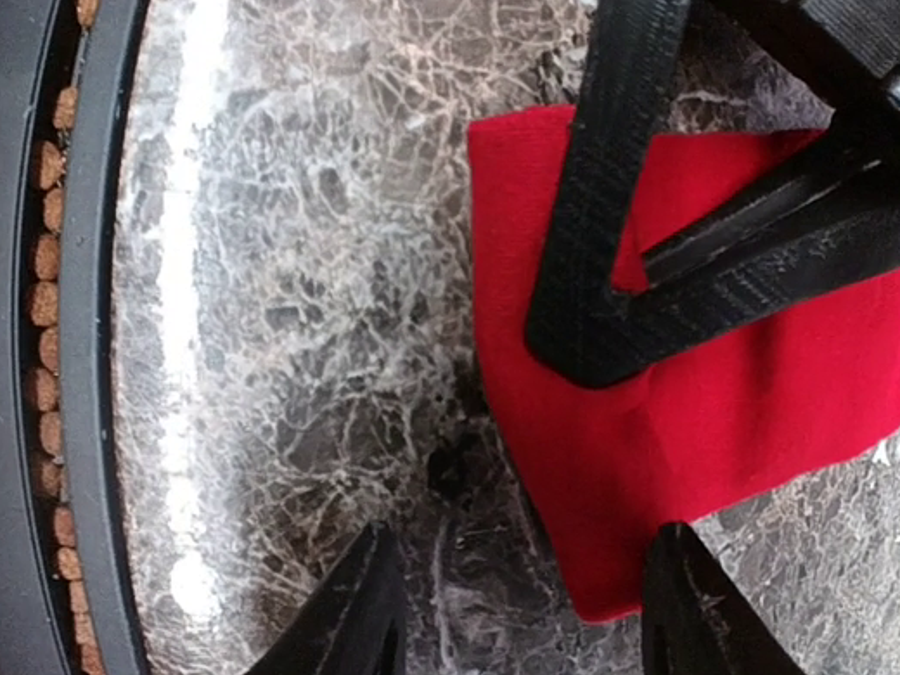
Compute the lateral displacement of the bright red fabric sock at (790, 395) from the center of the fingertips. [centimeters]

Right by 5.6 cm

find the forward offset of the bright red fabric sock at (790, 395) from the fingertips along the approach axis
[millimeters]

Roughly 41 mm

